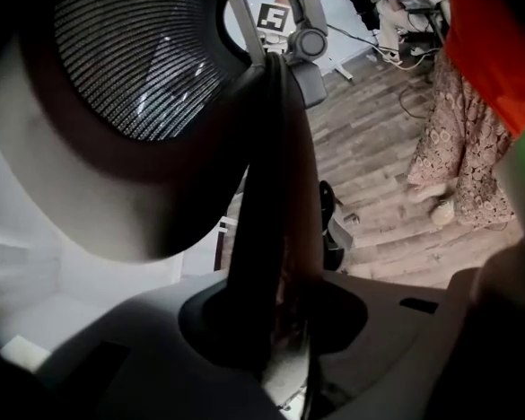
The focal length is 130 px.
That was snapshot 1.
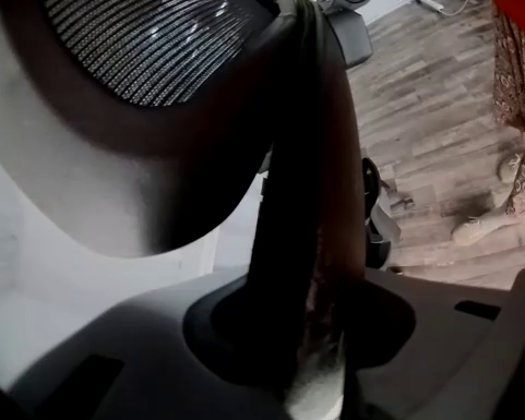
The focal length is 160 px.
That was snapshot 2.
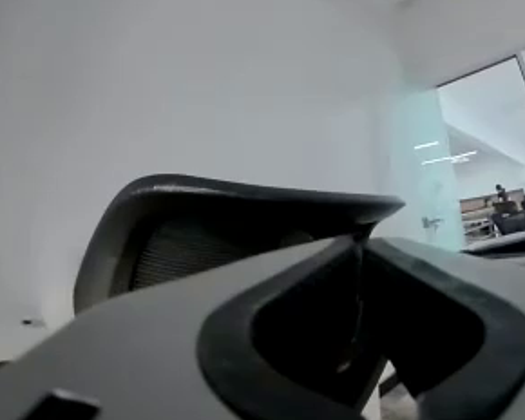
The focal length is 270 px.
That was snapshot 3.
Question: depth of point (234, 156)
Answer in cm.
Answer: Roughly 135.3 cm from the viewpoint.

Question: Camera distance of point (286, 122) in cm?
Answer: Close to 149.9 cm.

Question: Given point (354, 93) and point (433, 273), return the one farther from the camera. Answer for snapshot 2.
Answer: Probably point (354, 93).

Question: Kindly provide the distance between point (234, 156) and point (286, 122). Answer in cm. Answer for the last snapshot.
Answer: The distance is about 38.0 cm.

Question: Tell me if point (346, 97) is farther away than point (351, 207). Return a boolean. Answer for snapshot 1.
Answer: true

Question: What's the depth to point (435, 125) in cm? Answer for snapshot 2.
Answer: 54.9 cm, roughly.

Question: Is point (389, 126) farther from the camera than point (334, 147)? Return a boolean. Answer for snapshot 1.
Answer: false

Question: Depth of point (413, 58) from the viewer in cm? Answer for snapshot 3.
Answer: 212.2 cm or so.

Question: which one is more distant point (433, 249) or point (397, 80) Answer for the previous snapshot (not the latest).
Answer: Looks like point (397, 80).

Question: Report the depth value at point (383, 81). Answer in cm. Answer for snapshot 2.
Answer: 85.2 cm.

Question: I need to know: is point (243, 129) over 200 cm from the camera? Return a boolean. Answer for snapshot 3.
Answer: false

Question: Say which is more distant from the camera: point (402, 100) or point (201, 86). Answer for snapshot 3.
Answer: Farther: point (402, 100)

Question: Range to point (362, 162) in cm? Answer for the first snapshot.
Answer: Looks like 85.4 cm.

